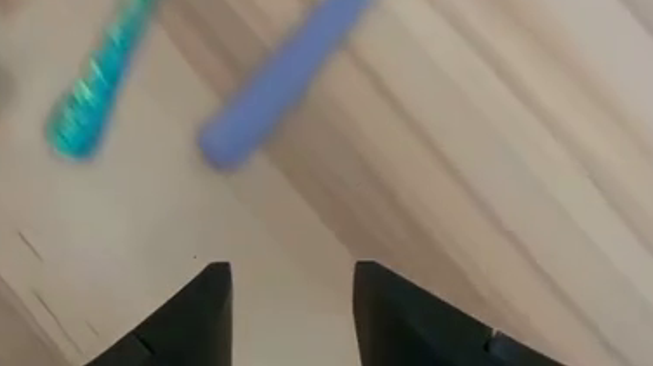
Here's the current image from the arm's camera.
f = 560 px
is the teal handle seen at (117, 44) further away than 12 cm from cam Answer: yes
